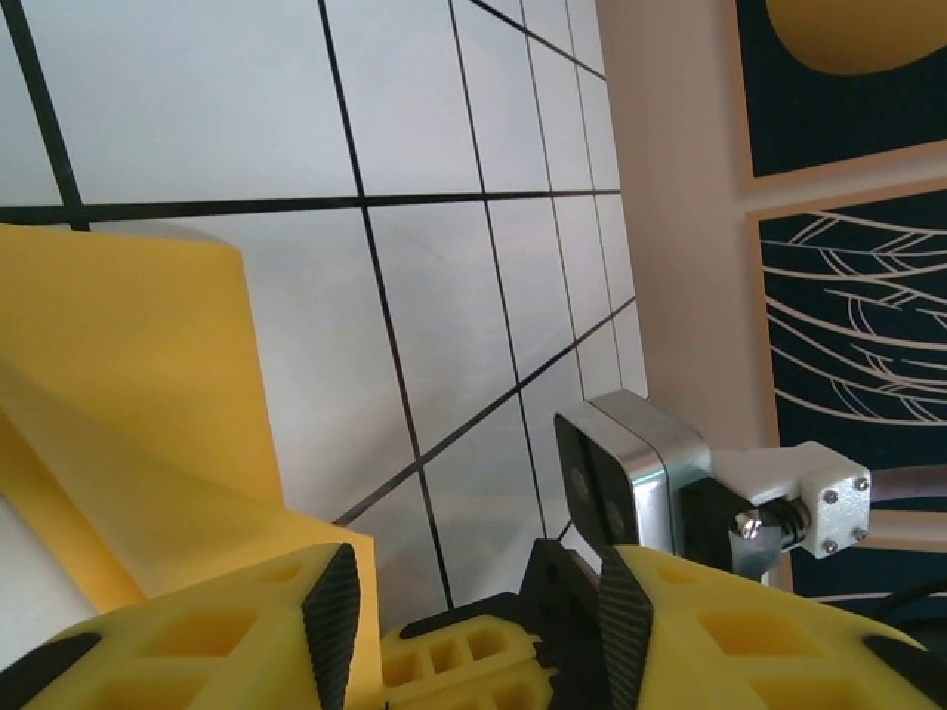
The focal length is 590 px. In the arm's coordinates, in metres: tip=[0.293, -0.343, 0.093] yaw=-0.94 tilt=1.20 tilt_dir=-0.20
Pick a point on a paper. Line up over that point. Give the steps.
Paper: pixel (133, 385)
Where the gripper would land: (190, 547)
Gap right in the picture ≈ -0.010 m
Gap up in the picture ≈ 0.035 m
Picture right, in the arm's axes = (cos(yaw), sin(yaw)) = (cos(-0.94), sin(-0.94)) = (0.590, -0.808)
Picture up, in the arm's axes = (-sin(yaw), cos(yaw)) = (0.808, 0.590)
Move = gap right * picture right + gap up * picture up = -0.010 * (0.590, -0.808) + 0.035 * (0.808, 0.590) = (0.022, 0.029) m
New position = tip + move = (0.293, -0.343) + (0.022, 0.029) = (0.315, -0.314) m
Length of the move = sqrt(0.022^2 + 0.029^2) = 0.036 m
Lined up before the move (within 0.02 m)? 0.036 >= 0.02, so no
